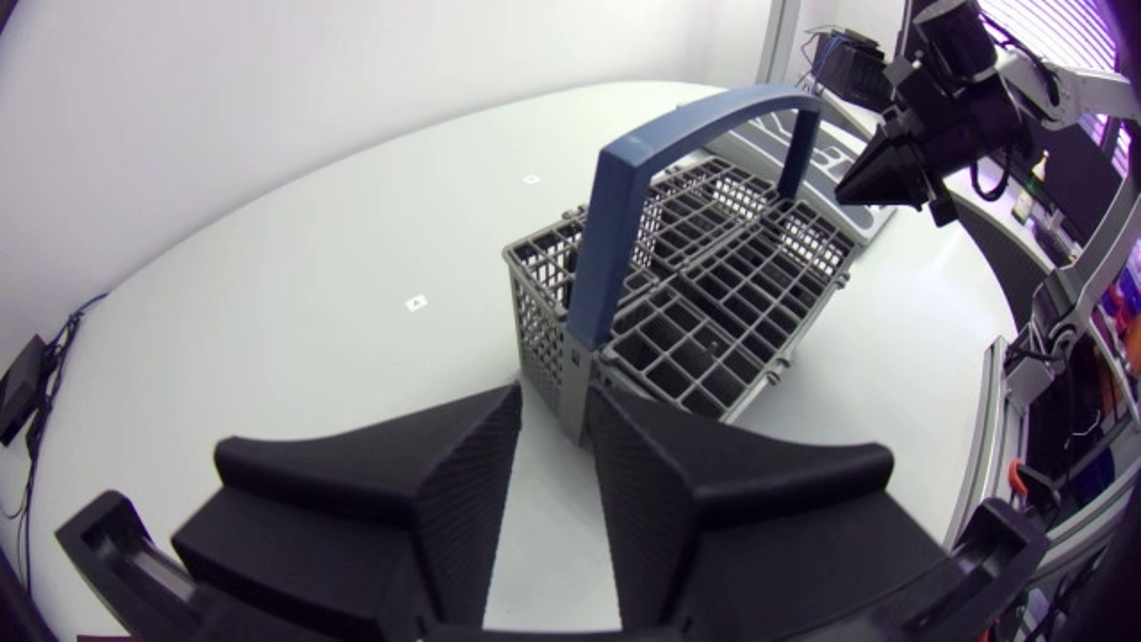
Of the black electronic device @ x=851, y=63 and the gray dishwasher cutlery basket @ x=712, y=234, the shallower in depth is the gray dishwasher cutlery basket.
